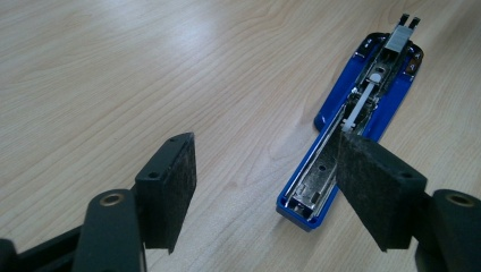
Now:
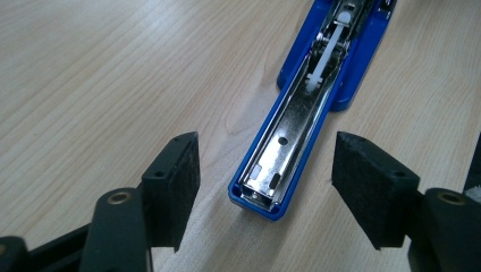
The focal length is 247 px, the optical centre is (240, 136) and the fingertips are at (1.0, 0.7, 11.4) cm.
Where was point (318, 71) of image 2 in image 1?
[352, 118]
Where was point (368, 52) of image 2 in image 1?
[393, 106]
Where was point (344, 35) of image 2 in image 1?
[374, 91]
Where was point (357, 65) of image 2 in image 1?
[384, 116]
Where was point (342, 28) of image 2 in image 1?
[373, 86]
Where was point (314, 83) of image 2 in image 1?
[348, 127]
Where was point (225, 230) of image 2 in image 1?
[262, 238]
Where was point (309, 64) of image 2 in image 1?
[345, 111]
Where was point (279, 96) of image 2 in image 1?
[320, 134]
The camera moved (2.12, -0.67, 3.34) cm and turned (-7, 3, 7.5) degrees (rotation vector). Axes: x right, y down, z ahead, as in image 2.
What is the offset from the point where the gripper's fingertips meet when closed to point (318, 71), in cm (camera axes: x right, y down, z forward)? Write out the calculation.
In image 1: (352, 118)
Lens distortion: small
Corrected for the turn = (352, 118) rotated by (7, -3, -7.5) degrees = (334, 74)
Disparity in x = 334 - 318 = 16 px
Pixels from centre = 334 - 240 = 94 px
Depth = (focal length * move right - pixels from centre * move ahead) / disparity = (247 * 2.12 - 94 * 3.34) / 16 = (523.64 - 313.96) / 16 = 209.68 / 16 = 13.1 cm
Right of the camera = (x - centre x) * depth / focal length = (318 - 240) * 13.1 / 247 = 4.1 cm
Down from the camera = (y - centre y) * depth / focal length = (71 - 136) * 13.1 / 247 = -3.4 cm
Offset = (right, down, depth) - fingertips = (4.1, -3.4, 13.1) - (1.0, 0.7, 11.4) = (3.1, -4.1, 1.7) cm
Between the fingers? no
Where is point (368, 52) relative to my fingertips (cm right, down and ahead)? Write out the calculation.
In image 1: (393, 106)
Lens distortion: small
Corrected for the turn = (393, 106) rotated by (7, -3, -7.5) degrees = (372, 57)
Disparity in y = 57 - 52 = 5 px, too small to triangulate
Estimated depth ~ 16.6 cm
Right of the camera = (x - centre x) * depth / focal length = (368 - 240) * 16.6 / 247 = 8.6 cm
Down from the camera = (y - centre y) * depth / focal length = (52 - 136) * 16.6 / 247 = -5.6 cm
Offset = (right, down, depth) - fingertips = (8.6, -5.6, 16.6) - (1.0, 0.7, 11.4) = (7.6, -6.3, 5.2) cm
Between the fingers? no
